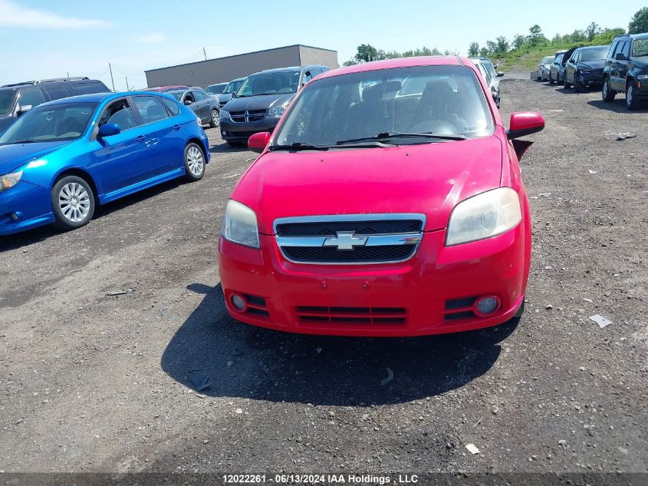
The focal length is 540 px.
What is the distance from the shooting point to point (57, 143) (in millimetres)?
7340

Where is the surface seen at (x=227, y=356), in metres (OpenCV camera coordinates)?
(-0.65, 0.76, 3.60)

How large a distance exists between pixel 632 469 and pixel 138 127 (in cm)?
795

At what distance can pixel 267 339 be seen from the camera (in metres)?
3.78

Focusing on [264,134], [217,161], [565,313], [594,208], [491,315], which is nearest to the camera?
[491,315]

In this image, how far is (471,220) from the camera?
117 inches

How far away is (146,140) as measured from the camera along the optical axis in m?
8.43

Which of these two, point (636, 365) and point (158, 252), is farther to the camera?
point (158, 252)

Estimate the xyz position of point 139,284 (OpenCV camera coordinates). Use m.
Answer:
(-1.73, 0.39, 5.05)

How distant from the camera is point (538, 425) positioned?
2.67m

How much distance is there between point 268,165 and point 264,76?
1114cm

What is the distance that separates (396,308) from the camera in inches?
117

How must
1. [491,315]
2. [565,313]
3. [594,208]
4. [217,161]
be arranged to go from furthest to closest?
[217,161]
[594,208]
[565,313]
[491,315]

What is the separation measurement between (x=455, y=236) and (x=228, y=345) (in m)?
1.77

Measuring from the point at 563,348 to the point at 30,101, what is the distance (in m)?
12.3

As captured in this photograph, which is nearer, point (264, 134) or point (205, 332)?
point (205, 332)

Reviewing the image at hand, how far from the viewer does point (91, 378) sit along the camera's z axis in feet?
11.5

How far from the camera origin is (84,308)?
4.66 metres

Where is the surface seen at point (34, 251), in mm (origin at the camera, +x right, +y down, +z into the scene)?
(-3506, 102, 6492)

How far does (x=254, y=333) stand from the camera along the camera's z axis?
3.88 m

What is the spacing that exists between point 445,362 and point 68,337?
2.84 m

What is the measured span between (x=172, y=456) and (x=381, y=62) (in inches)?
147

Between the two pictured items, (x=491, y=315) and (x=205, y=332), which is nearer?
(x=491, y=315)
